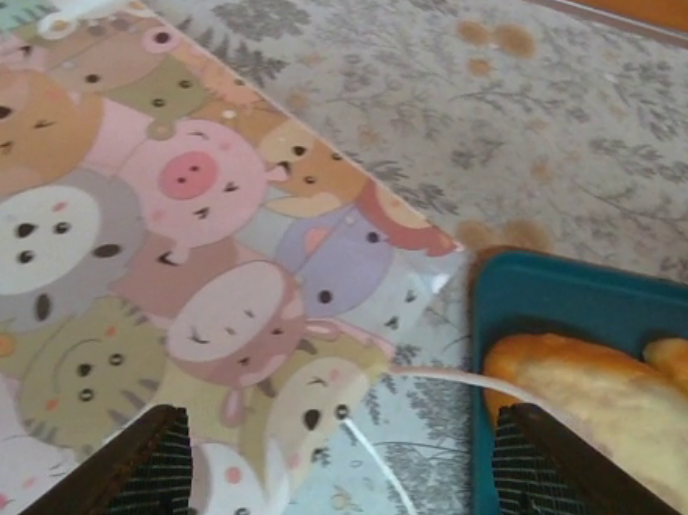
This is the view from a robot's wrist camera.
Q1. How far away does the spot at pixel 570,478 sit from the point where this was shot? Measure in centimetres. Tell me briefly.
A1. Looks like 7.1 cm.

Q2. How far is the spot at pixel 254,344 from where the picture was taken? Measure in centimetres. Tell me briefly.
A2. 22.5 cm from the camera.

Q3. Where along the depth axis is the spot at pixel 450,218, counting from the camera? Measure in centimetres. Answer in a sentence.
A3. Its depth is about 42.3 cm.

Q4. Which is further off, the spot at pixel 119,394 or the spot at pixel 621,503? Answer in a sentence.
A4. It would be the spot at pixel 119,394.

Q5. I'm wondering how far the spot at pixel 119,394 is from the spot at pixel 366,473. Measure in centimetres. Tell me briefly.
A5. Best guess: 16.8 cm.

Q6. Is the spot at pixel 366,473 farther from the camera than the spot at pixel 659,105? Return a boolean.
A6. false

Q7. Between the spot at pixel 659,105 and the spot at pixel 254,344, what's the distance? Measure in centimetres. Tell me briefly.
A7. Approximately 47.1 cm.

